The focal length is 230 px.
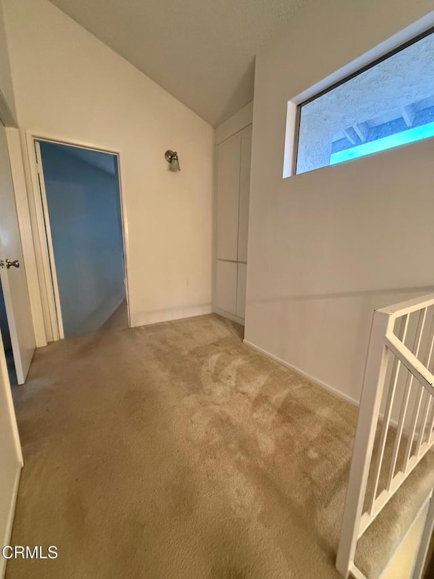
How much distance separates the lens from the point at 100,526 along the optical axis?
35.2 inches

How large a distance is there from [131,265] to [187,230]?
89 centimetres

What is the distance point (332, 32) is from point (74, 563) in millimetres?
2915

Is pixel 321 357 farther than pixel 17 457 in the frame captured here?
Yes

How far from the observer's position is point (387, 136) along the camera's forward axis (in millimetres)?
1396

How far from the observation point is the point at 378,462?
839mm

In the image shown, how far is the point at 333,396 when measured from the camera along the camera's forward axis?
1687mm

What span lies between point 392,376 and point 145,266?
270 cm

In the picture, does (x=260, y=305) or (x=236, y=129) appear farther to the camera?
(x=236, y=129)

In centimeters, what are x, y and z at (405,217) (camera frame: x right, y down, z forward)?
(104, -40, 127)

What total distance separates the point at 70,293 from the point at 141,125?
2935mm

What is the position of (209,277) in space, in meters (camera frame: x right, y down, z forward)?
(-0.11, -0.19, 3.51)

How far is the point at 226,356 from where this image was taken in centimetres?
225

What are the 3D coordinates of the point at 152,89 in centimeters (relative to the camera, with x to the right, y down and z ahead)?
(-74, -231, 266)

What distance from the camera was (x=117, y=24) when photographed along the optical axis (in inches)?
82.6

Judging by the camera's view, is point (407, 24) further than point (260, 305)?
No

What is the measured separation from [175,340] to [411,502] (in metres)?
2.10

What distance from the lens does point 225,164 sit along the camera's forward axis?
9.93 feet

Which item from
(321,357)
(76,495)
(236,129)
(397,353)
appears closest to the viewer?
(397,353)

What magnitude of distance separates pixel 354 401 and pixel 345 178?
1.51 meters

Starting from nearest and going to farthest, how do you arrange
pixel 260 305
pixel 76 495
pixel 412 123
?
1. pixel 76 495
2. pixel 412 123
3. pixel 260 305

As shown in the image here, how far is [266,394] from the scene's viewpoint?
1.70 metres

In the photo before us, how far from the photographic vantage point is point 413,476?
111cm
